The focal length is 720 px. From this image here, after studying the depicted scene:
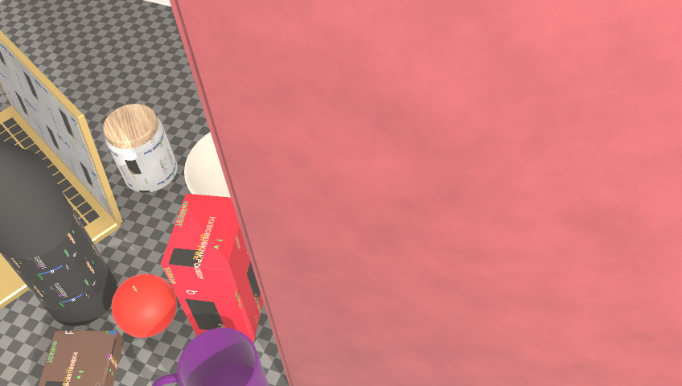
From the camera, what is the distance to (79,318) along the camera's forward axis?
34.59 inches

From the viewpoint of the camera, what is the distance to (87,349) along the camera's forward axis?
0.84 metres

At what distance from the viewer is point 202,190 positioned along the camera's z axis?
0.98 metres

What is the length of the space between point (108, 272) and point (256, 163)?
0.48 metres

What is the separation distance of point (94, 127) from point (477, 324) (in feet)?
2.42

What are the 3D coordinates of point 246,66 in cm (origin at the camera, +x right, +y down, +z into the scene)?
(-5.5, -7.3, 41.8)

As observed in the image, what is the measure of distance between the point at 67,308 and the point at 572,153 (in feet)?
2.17

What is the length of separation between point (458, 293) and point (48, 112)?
62.4 cm

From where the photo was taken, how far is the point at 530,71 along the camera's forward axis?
36.4cm

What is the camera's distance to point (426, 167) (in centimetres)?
44.6

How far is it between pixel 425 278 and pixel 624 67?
0.821 ft

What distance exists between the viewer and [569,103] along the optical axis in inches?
14.72

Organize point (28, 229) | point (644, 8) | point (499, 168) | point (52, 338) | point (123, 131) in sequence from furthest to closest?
point (123, 131)
point (52, 338)
point (28, 229)
point (499, 168)
point (644, 8)

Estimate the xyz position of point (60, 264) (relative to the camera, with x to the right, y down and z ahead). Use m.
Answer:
(-0.310, 0.080, 0.798)

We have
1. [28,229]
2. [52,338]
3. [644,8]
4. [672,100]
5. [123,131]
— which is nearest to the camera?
[644,8]

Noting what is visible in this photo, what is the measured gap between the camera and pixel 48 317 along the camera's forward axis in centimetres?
90.3

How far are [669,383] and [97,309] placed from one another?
641 mm

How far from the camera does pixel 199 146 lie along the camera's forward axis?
100.1 cm

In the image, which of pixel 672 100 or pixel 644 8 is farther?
pixel 672 100

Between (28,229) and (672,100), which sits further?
(28,229)

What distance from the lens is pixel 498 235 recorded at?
1.579 feet

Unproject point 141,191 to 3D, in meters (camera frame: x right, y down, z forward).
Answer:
(-0.278, -0.002, 1.006)
